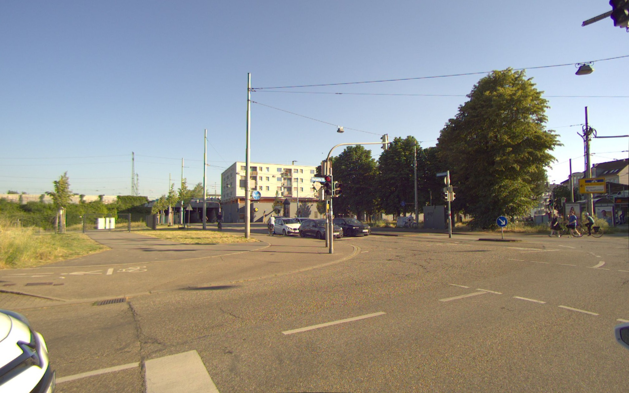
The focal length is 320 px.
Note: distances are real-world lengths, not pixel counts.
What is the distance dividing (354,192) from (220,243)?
43040mm

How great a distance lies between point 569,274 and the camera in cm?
728

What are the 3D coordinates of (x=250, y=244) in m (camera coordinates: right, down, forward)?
(-3.16, 2.11, 15.43)

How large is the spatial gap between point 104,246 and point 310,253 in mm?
9681

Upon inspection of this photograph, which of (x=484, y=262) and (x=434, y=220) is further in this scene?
(x=434, y=220)

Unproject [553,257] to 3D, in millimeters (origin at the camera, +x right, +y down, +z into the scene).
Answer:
(7278, 1739, 9906)

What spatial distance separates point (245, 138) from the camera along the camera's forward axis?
21.2 m

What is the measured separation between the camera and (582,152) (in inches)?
1104

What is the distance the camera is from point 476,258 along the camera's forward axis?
10261 millimetres

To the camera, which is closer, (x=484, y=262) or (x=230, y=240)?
(x=484, y=262)

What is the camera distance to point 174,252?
1260cm

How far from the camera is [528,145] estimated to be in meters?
31.2

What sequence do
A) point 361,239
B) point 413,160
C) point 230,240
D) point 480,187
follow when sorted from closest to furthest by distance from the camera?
point 230,240 → point 361,239 → point 480,187 → point 413,160

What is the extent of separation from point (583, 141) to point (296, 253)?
96.4ft

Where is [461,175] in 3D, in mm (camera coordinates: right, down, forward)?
(15460, -2450, 34602)

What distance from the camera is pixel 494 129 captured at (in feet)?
102

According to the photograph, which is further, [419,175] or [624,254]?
[419,175]

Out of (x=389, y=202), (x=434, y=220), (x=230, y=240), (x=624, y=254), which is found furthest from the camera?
(x=389, y=202)

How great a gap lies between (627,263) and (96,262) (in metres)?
15.6

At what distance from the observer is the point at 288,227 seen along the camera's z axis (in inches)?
1110

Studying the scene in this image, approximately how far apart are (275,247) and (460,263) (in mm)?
7856

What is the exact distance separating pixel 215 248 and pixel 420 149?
42.9m

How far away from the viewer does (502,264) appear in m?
8.93
